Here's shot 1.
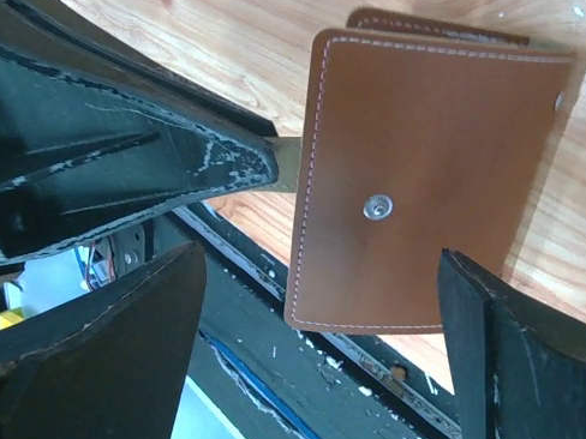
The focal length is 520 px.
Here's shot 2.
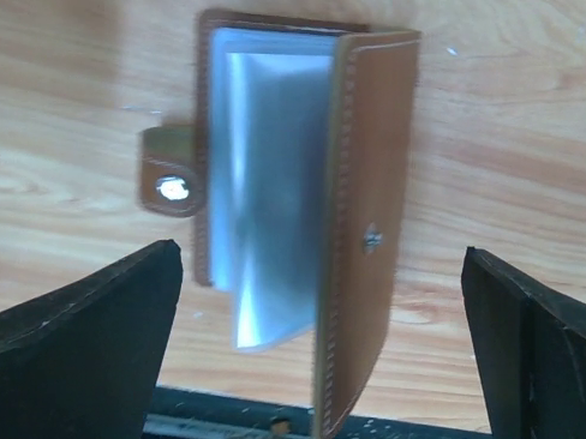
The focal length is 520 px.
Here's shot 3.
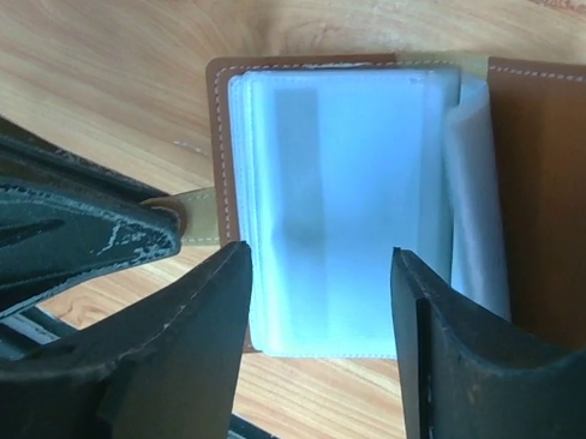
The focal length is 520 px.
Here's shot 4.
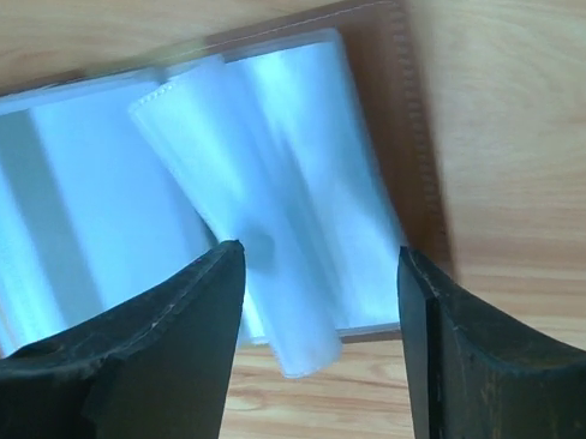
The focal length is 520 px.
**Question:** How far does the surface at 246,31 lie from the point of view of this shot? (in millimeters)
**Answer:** around 153 mm

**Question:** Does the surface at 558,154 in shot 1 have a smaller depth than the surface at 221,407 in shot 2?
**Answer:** yep

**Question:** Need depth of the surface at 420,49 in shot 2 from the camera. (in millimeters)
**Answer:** around 173 mm

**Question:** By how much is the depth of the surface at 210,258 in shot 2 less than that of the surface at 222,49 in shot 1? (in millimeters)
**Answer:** 75 mm

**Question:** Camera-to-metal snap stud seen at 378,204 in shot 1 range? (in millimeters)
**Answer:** around 159 mm

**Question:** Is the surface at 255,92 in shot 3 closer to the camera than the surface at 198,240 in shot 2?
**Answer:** yep

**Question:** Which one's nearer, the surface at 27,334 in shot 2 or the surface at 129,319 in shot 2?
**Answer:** the surface at 27,334 in shot 2

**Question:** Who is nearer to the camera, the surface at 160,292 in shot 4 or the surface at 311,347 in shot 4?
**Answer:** the surface at 160,292 in shot 4

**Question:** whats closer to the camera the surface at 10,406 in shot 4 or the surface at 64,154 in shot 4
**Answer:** the surface at 10,406 in shot 4

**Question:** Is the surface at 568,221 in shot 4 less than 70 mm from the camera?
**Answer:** nope

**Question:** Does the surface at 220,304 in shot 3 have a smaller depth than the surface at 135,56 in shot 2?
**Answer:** yep

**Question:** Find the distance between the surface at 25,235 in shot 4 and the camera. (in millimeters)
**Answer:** around 159 mm

